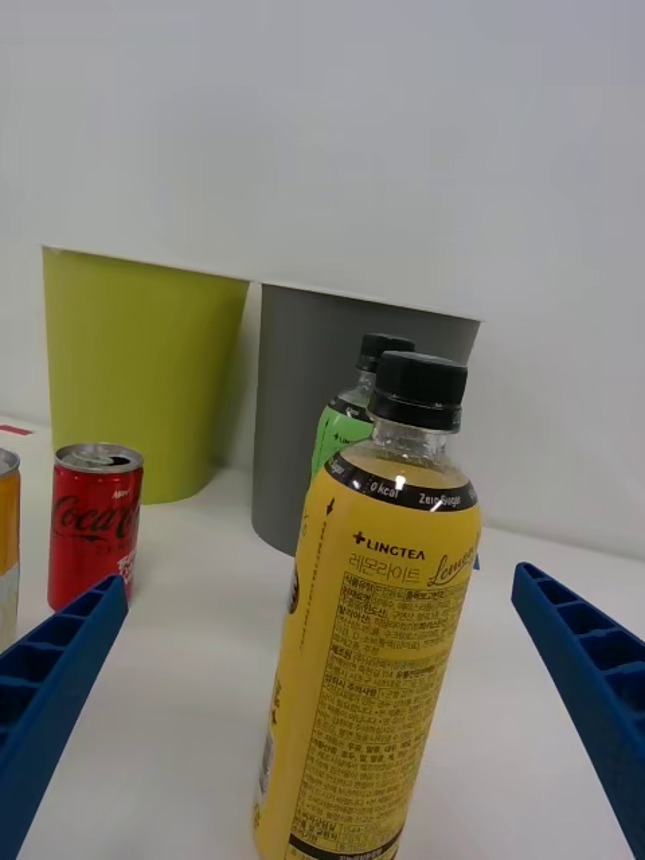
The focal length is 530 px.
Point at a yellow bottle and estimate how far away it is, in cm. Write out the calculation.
Pixel: (378, 632)
Opposite edges: (291, 598), (457, 625)
Size in the image = sqrt((457 - 291)**2 + (625 - 598)**2) = 168 px
Real size ~ 5.8 cm
Depth = focal length * real size / size in the image = 530 * 5.8 / 168 = 18.3 cm
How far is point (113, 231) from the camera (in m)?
0.603
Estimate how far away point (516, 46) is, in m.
0.485
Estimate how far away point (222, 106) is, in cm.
54.5
